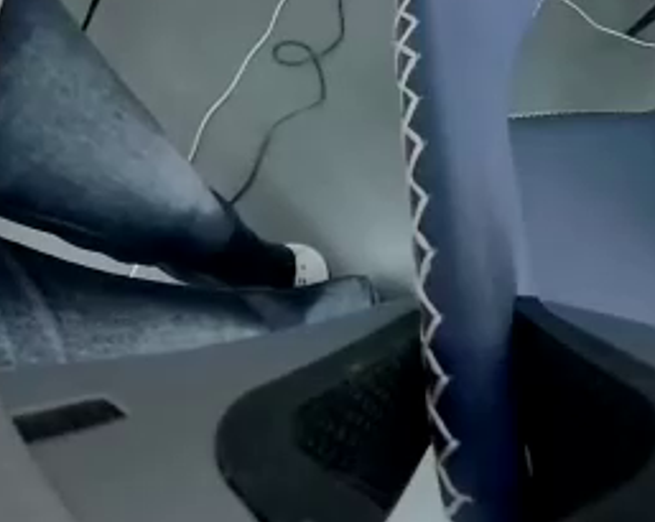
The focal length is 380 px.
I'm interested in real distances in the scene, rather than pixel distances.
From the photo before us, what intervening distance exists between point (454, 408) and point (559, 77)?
1186mm

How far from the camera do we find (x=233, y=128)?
42.54 inches

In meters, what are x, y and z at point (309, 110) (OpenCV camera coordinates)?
(-0.066, -0.400, 1.046)

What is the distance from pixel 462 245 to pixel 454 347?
0.025 meters

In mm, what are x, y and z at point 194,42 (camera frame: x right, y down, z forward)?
(-461, -634, 1141)

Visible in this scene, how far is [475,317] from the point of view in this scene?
93 millimetres

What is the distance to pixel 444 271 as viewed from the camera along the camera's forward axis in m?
0.097

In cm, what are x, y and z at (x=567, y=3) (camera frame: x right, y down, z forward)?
(77.3, -85.3, 92.5)

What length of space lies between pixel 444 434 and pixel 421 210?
0.056 meters

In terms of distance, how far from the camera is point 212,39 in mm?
1131

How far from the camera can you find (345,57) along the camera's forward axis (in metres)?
1.045

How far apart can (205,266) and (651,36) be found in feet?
4.878

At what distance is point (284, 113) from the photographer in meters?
1.058

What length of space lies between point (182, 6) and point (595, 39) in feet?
4.683

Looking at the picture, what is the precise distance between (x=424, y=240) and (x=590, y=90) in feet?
3.891

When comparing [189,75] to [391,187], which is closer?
[391,187]

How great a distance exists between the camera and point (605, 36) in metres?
0.887

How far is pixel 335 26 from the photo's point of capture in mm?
1063

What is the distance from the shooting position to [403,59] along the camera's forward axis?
0.326 ft
